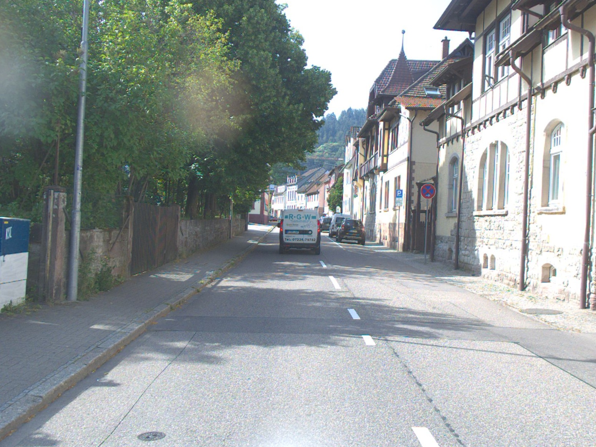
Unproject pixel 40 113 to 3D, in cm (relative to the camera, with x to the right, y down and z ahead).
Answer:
(-382, -155, 930)

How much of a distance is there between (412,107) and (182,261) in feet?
61.8

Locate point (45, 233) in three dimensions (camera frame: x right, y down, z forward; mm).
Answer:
(-3724, 142, 9227)

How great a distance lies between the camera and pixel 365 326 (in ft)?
28.6

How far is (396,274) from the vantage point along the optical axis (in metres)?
17.6

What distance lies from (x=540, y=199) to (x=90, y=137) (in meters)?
10.2

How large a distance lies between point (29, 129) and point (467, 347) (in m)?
6.81

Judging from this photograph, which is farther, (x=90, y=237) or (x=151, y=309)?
(x=90, y=237)

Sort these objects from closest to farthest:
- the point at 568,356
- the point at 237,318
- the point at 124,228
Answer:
the point at 568,356, the point at 237,318, the point at 124,228

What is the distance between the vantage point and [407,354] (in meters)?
7.04

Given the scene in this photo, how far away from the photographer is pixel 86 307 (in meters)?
8.92

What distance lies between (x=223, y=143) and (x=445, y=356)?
18.1m

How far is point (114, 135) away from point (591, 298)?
926cm

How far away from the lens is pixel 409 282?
15409mm

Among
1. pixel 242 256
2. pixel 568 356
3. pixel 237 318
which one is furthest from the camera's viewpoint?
pixel 242 256

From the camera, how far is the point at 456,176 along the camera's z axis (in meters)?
23.5

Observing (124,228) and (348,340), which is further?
(124,228)

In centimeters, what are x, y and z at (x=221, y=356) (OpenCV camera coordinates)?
(-84, 139, 684)

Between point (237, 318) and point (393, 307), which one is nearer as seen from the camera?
point (237, 318)

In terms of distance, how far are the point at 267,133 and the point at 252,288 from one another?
1211cm

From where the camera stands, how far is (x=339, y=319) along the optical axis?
9.32 m

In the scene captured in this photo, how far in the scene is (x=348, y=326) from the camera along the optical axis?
8659 millimetres

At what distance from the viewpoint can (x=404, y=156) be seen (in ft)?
112
